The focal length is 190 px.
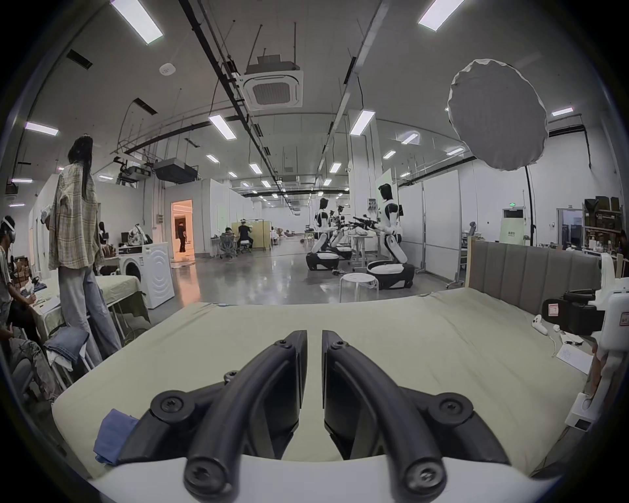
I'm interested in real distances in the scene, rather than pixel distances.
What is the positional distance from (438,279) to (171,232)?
8907 millimetres

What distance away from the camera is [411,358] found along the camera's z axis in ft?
1.67

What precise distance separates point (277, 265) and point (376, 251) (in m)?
3.05

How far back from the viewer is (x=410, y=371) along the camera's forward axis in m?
0.45

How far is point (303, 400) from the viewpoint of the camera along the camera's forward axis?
0.38 meters

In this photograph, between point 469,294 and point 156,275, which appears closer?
point 469,294

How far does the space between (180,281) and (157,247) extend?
166.6 cm

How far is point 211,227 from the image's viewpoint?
6.49 metres

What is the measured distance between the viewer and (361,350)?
601 millimetres

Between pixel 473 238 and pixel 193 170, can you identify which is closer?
pixel 473 238

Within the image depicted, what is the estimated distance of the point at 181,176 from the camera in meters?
5.46

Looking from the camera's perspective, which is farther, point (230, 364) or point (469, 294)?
point (469, 294)

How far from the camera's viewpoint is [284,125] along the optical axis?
242.67 inches

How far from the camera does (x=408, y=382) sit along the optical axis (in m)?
0.40

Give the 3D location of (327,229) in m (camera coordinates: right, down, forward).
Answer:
(0.272, -0.502, 3.956)

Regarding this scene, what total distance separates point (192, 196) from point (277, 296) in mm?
6352

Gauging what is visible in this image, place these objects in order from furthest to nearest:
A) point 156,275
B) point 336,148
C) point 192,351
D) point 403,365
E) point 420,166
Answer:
point 420,166, point 336,148, point 156,275, point 192,351, point 403,365

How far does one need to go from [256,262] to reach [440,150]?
932.3 centimetres

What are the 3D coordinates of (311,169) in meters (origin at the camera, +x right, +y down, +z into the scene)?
(-0.166, -4.135, 8.645)

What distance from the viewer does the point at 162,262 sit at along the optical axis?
2057mm

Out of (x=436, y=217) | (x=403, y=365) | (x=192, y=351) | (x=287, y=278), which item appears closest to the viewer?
(x=403, y=365)

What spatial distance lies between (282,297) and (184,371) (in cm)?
214.9

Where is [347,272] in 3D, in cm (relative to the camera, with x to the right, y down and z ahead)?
(68.4, 41.2, 380.7)
